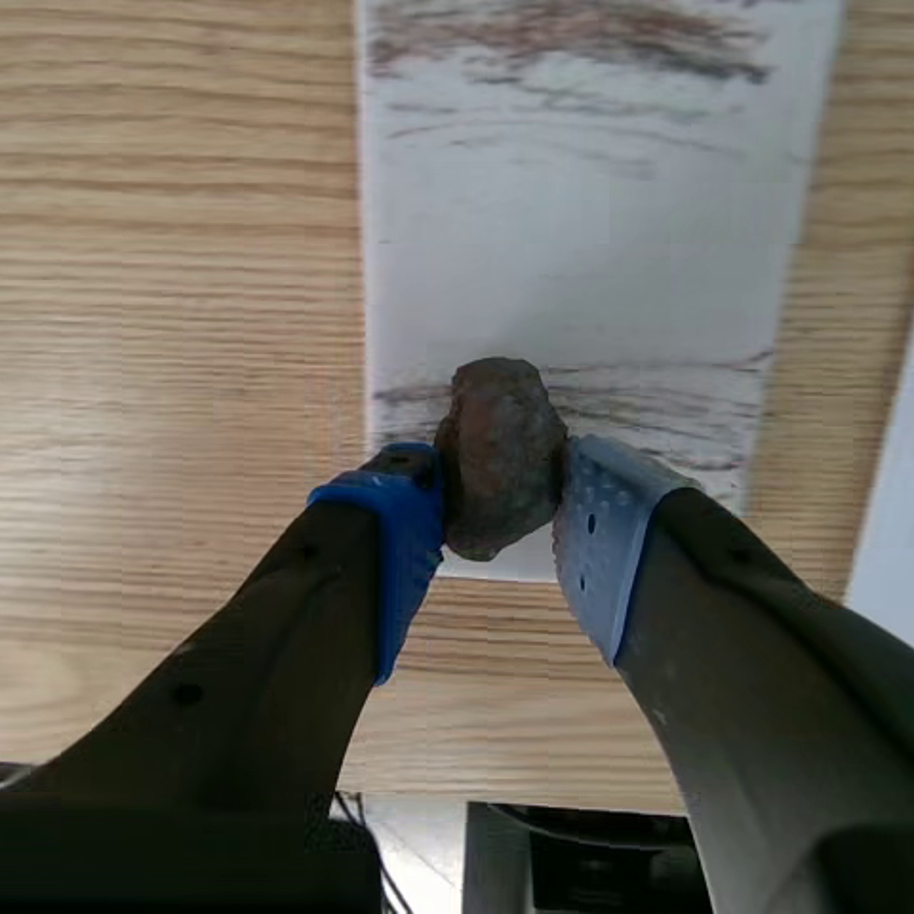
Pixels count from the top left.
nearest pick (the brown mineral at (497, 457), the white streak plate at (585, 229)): white streak plate
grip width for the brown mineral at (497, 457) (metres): 0.021
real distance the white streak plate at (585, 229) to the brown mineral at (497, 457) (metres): 0.039
